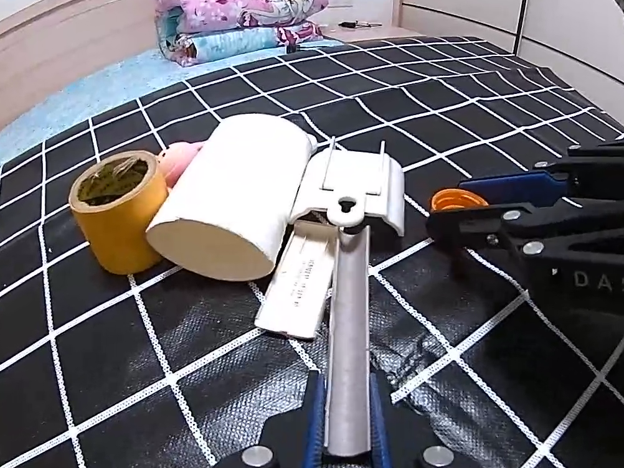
Question: Measure the width of the grey metal bar from the image.
Answer: Somewhere near 0.015 m.

Question: What is the true 3D distance from the white bracket at pixel x=357, y=187 to the grey metal bar at pixel x=349, y=336?
Answer: approx 0.074 m

